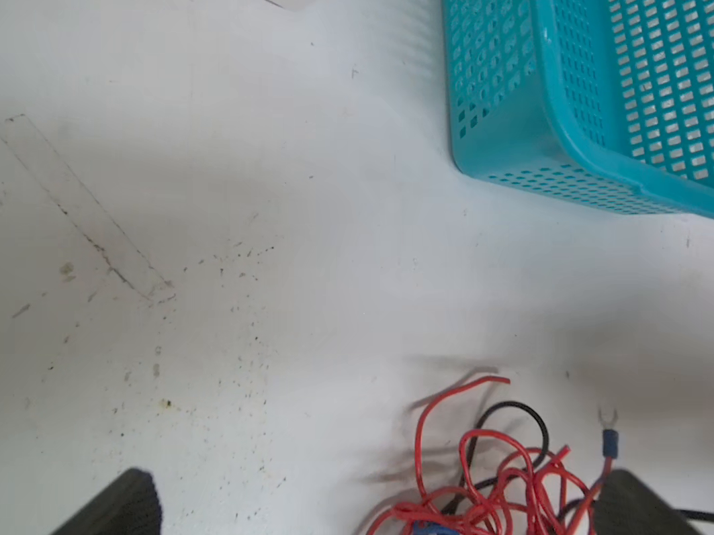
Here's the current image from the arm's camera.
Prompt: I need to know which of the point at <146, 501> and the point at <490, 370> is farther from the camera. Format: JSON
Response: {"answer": "point at <490, 370>"}

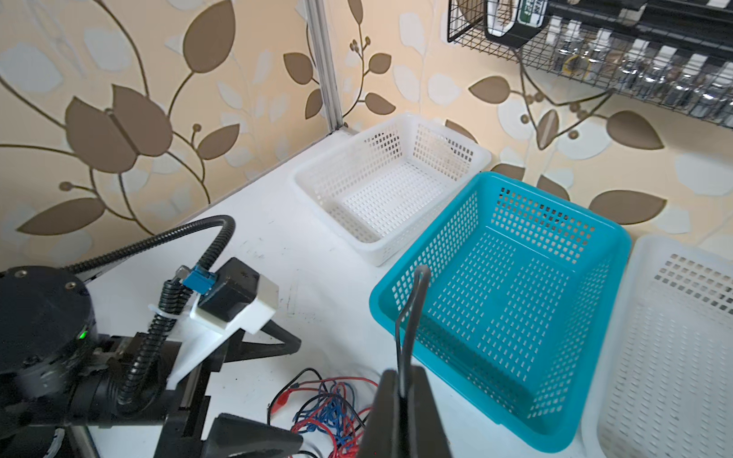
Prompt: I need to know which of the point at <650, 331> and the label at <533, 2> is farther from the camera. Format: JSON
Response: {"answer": "point at <650, 331>"}

